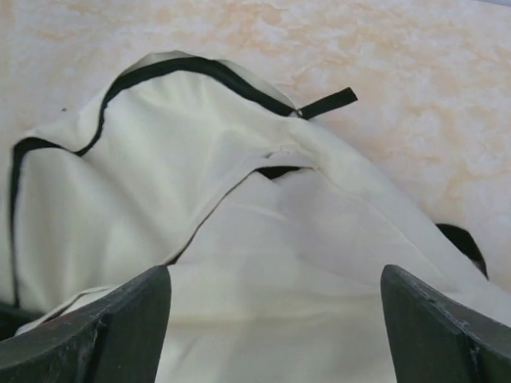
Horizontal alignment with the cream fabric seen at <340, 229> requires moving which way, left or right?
right
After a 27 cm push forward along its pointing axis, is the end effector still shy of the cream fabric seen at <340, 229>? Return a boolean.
false
